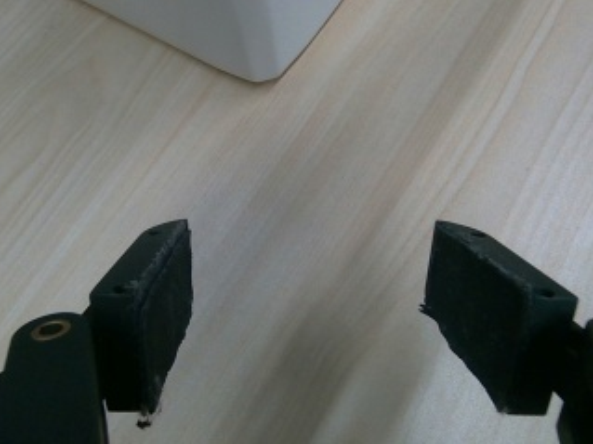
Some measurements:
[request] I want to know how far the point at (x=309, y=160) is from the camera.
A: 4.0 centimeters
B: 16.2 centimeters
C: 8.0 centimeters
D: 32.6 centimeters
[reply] B: 16.2 centimeters
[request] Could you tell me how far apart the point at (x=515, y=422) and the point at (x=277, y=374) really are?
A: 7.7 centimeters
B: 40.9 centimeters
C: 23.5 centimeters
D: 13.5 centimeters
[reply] A: 7.7 centimeters
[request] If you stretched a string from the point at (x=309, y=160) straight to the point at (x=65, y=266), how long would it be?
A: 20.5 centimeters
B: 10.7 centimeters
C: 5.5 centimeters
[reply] B: 10.7 centimeters
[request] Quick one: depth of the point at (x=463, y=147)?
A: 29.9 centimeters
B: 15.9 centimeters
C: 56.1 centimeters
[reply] B: 15.9 centimeters
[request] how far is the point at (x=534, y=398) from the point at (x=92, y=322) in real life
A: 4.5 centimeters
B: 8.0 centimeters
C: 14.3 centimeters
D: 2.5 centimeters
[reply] B: 8.0 centimeters
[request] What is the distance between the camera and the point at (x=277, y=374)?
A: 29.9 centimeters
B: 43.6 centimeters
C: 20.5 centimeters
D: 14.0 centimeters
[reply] D: 14.0 centimeters
